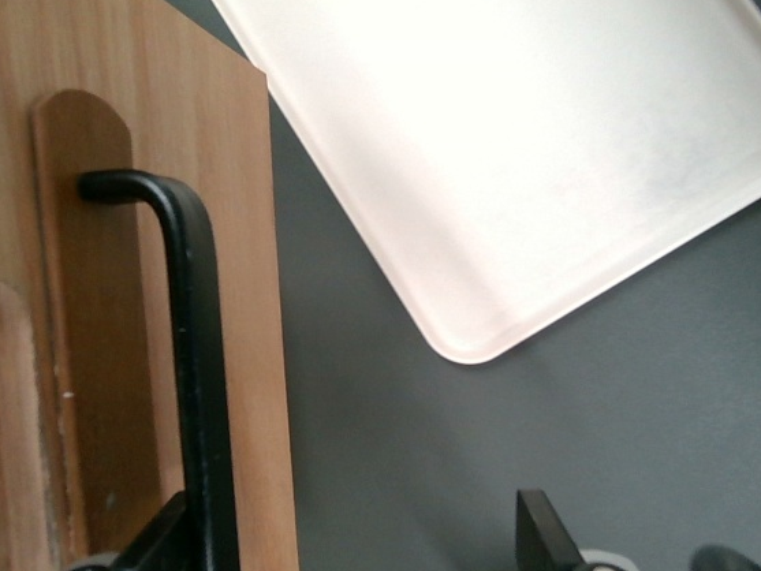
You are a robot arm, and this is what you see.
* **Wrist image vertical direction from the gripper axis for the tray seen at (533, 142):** Up.
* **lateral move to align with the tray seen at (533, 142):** 10.5 centimetres right.
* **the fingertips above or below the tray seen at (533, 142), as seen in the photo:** Below.
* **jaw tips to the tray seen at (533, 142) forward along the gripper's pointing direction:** 21.6 centimetres.
